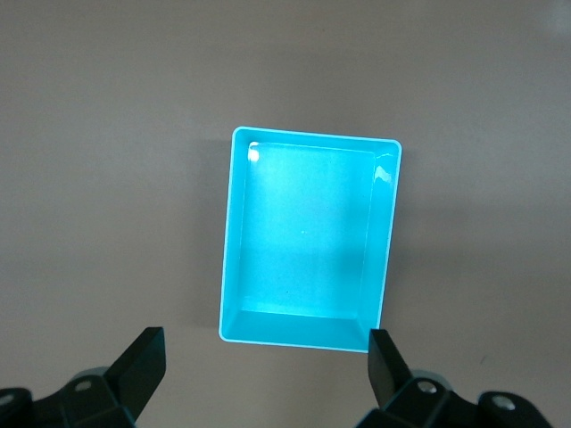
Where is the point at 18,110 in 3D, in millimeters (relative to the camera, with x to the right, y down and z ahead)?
(-451, -180, 573)

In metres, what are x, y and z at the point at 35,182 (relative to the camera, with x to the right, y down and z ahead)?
(-0.434, -0.061, 0.588)

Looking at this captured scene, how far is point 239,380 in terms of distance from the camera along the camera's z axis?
638 mm

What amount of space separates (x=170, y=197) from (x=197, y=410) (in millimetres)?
402

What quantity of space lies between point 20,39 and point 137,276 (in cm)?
43.3

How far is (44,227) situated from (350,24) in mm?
626

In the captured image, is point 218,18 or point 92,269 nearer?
point 218,18

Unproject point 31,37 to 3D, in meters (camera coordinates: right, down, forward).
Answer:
(-0.418, -0.293, 0.559)

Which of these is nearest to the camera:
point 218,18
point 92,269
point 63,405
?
point 63,405

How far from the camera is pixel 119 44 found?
1.845 ft

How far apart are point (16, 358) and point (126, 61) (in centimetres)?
56.6

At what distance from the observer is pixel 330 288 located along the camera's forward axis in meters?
0.619

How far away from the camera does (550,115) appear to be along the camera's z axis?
586 mm

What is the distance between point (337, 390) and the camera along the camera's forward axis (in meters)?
0.643

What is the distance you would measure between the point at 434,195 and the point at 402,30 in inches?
11.03

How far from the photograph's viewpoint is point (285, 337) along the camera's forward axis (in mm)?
545

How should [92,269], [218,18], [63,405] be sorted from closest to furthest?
[63,405] < [218,18] < [92,269]

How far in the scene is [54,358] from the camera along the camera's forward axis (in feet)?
2.059

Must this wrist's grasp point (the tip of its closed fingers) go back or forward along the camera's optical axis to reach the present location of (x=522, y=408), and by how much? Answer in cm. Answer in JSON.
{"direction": "back", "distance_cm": 6.9}

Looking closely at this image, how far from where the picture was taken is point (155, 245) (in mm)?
605

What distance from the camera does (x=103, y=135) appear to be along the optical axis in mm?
580

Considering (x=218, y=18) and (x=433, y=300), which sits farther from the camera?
(x=433, y=300)

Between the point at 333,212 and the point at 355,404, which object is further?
the point at 355,404

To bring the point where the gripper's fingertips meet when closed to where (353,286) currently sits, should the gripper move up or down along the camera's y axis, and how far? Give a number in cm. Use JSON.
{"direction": "down", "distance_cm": 6.1}

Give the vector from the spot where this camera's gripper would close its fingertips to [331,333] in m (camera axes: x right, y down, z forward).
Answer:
(0.081, 0.129, 0.404)

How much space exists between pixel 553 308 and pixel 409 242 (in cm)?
29.9

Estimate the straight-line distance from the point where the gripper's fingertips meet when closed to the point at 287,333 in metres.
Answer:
0.410
